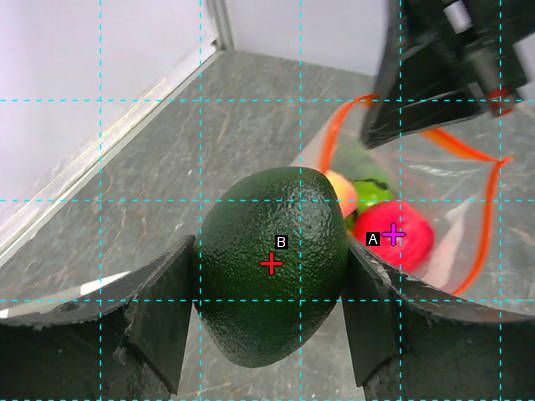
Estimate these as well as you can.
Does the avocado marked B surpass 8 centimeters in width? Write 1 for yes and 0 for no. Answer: 0
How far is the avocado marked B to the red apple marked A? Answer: 24.2 centimeters
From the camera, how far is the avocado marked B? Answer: 10.6 centimeters
